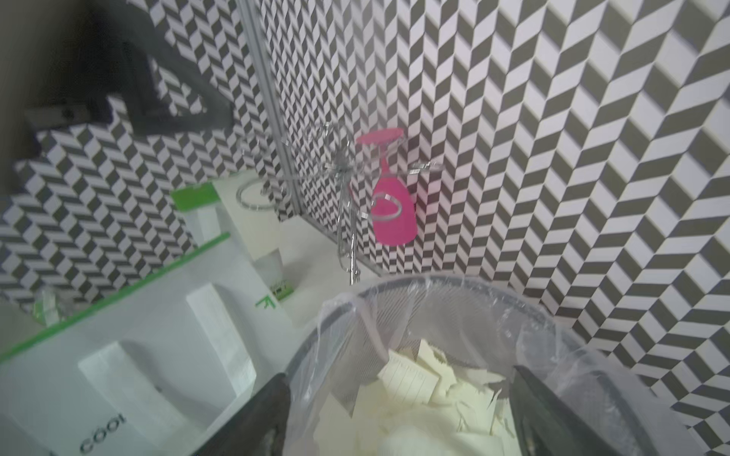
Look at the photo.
With 2 in more along my pointing direction, would I still be short of the paper @ (409, 380)? Yes or no?
Yes
How far must I translate sideways so my jaws align with the paper @ (409, 380)? Use inches. Roughly is fine.
Right 1 in
